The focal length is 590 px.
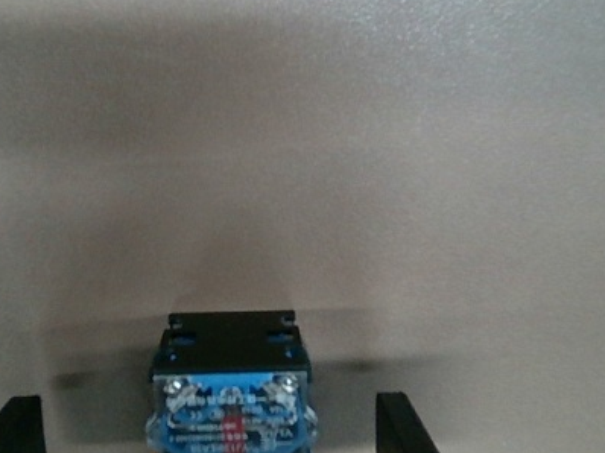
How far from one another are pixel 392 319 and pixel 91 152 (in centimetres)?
8.4

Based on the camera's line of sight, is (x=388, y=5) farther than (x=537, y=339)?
No

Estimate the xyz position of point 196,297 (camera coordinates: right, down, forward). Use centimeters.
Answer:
(-2.6, 1.7, 14.5)

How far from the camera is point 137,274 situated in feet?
0.464

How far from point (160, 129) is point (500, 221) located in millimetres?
84

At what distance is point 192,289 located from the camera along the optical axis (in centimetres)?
14.4

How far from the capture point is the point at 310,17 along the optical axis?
0.412 ft

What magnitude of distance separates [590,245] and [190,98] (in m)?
0.103

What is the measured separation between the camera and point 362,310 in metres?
0.150

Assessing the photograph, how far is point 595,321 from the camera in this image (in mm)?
157

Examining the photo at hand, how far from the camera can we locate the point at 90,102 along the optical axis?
0.127m

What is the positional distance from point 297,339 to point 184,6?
0.078 m

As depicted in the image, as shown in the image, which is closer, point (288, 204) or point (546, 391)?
point (288, 204)

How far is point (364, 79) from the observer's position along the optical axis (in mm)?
131

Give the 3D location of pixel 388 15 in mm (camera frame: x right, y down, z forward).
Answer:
(19, -46, 127)

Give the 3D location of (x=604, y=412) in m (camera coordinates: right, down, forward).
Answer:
(0.080, 0.049, 0.167)

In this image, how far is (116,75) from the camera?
12.5cm

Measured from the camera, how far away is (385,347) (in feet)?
0.506

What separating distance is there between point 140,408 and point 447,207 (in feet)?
0.307

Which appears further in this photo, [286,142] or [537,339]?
[537,339]
